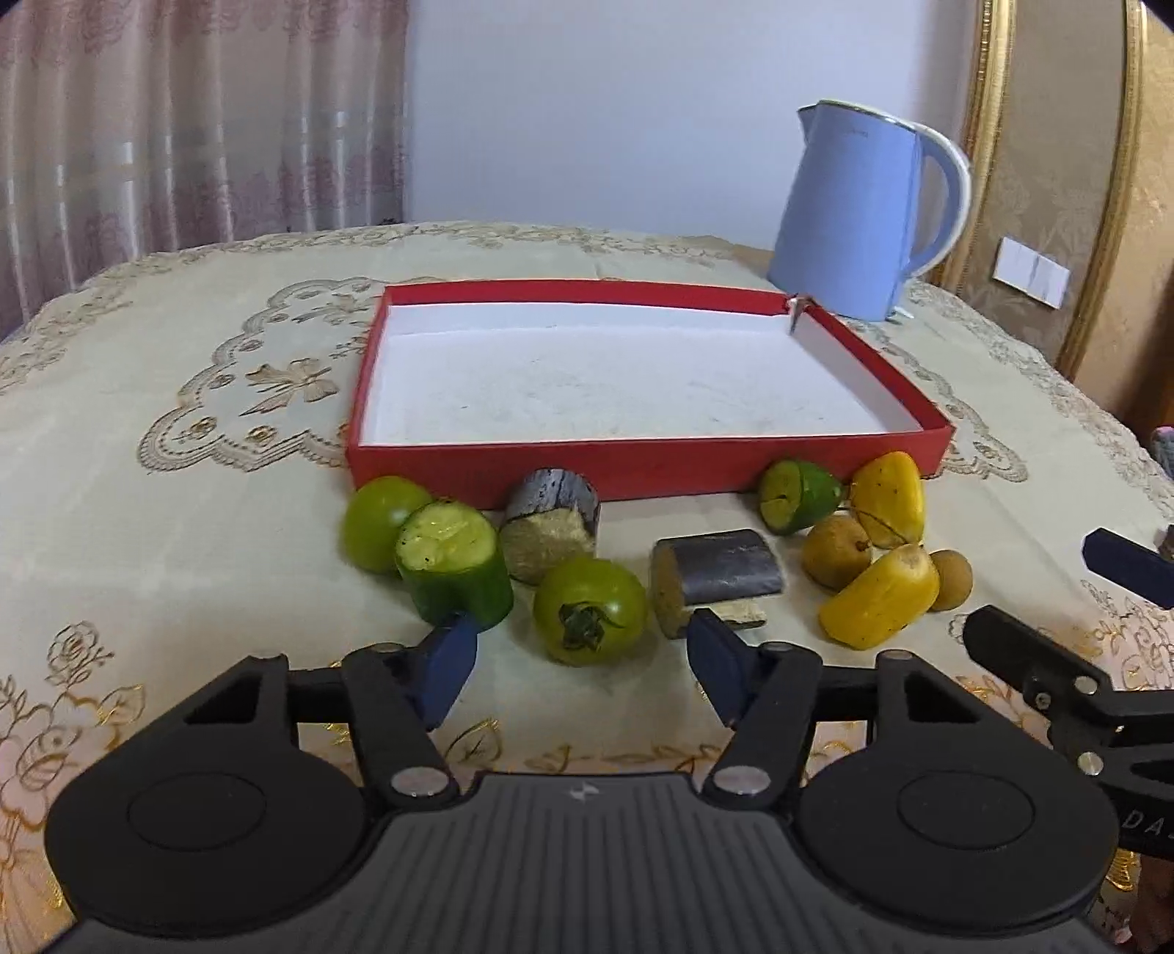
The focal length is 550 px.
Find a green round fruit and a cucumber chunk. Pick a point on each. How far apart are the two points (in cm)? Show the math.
Green round fruit: pixel (378, 522), depth ≈ 17.2 cm
Cucumber chunk: pixel (453, 566), depth ≈ 15.2 cm
Offset across the image ≈ 3.2 cm
Depth offset = 17.2 − 15.2 = 2.0 cm
Distance = √(offset across the image² + depth offset²) = √(3.2² + 2.0²) = 3.8 cm
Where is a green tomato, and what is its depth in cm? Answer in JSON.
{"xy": [589, 610], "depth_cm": 15.2}
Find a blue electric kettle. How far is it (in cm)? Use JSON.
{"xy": [859, 213], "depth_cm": 45.3}
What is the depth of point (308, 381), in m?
0.29
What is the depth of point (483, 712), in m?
0.15
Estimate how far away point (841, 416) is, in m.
0.32
